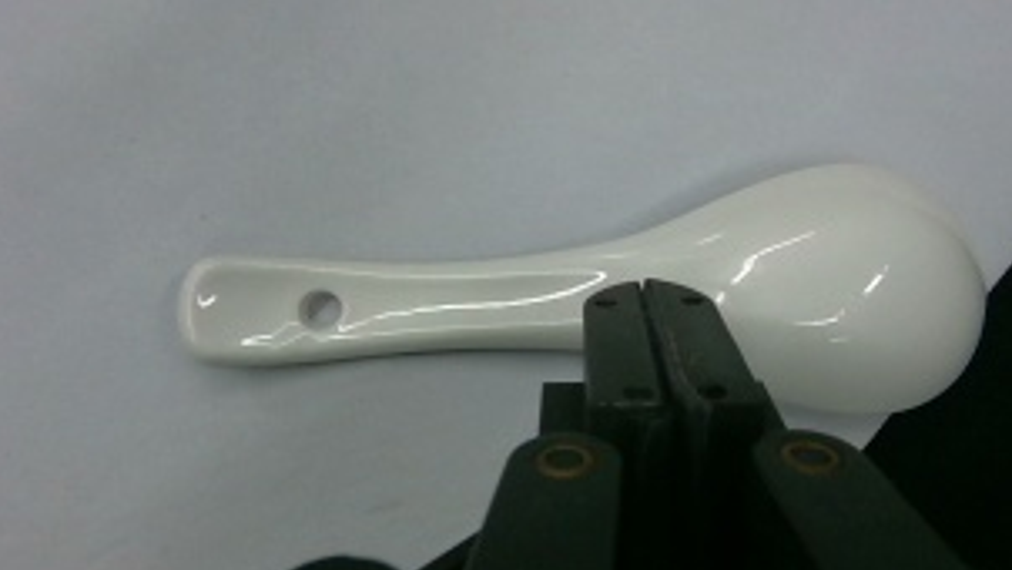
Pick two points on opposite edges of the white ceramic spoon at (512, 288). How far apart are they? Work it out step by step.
Actual size ≈ 12.8 cm
Endpoints: (182, 288), (983, 288)
Size in pixels = 983 - 182 = 801 px
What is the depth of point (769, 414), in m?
0.078
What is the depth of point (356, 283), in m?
0.123
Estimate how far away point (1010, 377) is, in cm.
13.2
